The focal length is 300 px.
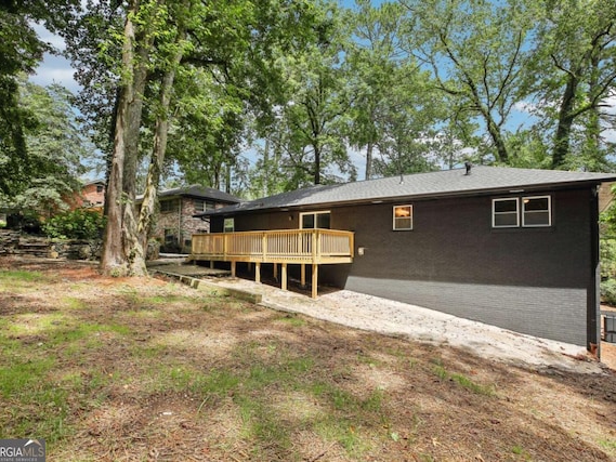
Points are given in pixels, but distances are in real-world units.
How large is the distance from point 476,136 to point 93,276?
21.9m

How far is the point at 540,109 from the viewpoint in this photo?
17230 mm

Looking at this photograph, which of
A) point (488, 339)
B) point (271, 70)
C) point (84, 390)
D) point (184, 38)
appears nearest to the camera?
point (84, 390)

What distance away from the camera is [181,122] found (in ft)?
43.6

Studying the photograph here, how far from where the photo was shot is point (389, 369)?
3968mm

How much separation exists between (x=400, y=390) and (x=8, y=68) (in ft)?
52.0

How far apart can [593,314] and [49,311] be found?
11.9 m

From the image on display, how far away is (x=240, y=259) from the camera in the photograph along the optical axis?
1217cm

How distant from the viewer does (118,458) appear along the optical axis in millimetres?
2016

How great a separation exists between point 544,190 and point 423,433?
8491 mm

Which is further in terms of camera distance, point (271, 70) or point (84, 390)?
point (271, 70)

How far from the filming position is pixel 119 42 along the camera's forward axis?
9.18 meters

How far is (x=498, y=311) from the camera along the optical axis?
8.65 metres

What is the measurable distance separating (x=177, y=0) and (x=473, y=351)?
12050 millimetres

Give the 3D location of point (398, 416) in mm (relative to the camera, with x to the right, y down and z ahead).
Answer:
(866, 1749, 2797)

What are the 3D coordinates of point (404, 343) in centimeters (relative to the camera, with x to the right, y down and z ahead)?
(187, 216, 568)

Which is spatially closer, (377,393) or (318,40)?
(377,393)

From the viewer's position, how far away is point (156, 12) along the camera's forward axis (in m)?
8.17

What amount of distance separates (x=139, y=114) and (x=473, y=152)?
1973cm

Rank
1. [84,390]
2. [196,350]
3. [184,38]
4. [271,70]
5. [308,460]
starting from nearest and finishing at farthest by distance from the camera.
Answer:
[308,460], [84,390], [196,350], [184,38], [271,70]

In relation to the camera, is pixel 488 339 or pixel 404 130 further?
pixel 404 130

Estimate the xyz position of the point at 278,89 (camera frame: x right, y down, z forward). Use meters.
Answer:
(-1.38, -6.92, 14.75)

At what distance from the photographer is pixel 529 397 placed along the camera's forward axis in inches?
146
